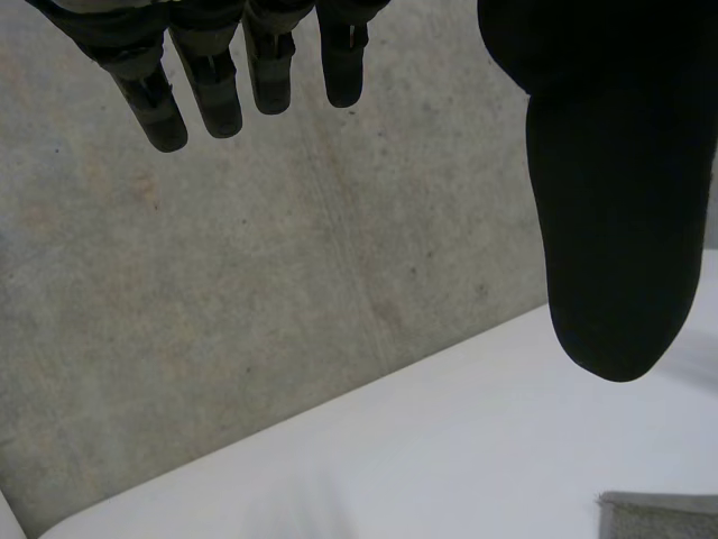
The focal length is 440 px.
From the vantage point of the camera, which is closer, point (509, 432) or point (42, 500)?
point (509, 432)

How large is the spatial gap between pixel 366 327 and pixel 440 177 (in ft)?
0.92

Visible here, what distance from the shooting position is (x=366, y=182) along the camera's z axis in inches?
27.85

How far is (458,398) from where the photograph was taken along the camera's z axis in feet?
2.01

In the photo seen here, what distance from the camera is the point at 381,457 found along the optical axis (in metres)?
0.54

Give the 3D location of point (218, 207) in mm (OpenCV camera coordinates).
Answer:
(-209, -97, 648)

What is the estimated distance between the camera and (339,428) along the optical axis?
635 mm

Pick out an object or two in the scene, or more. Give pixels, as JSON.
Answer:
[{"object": "towel", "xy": [661, 514]}]

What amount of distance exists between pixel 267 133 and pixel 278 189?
0.08 meters

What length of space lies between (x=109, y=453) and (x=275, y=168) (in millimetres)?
485

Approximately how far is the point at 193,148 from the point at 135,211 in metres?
0.12

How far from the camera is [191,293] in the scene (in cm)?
64.9

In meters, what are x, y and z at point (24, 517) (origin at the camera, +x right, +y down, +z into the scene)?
(-0.470, 0.341, 0.612)

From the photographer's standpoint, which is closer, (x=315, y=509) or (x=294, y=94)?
(x=315, y=509)

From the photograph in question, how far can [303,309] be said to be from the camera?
699mm

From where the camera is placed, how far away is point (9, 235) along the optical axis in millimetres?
579

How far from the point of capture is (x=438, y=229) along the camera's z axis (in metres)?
0.75
